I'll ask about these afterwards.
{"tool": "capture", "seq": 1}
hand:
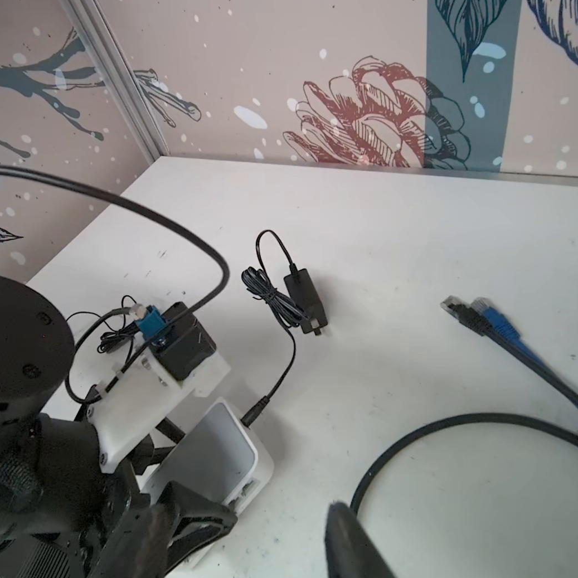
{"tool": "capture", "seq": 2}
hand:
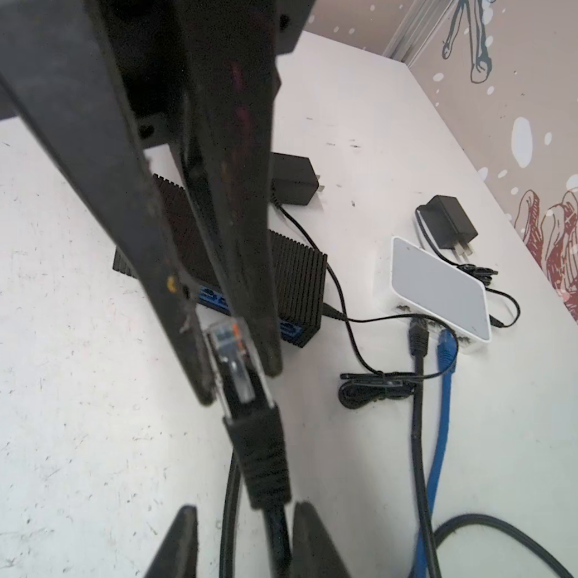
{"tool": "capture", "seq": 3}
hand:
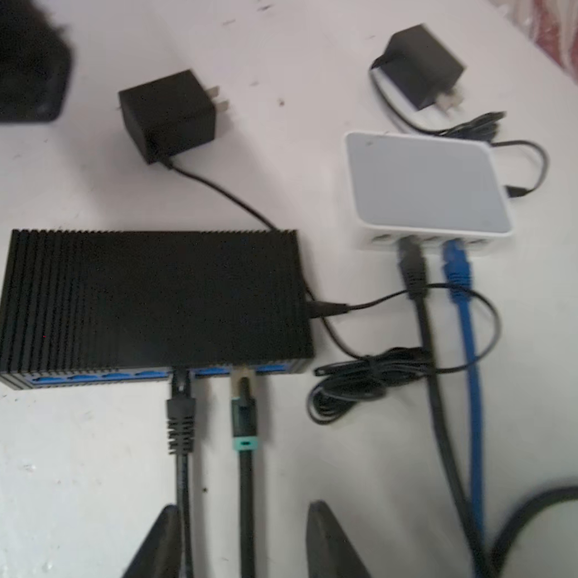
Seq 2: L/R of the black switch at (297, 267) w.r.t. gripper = right
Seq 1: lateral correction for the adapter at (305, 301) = right
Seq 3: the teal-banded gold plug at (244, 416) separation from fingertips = 3.0 inches
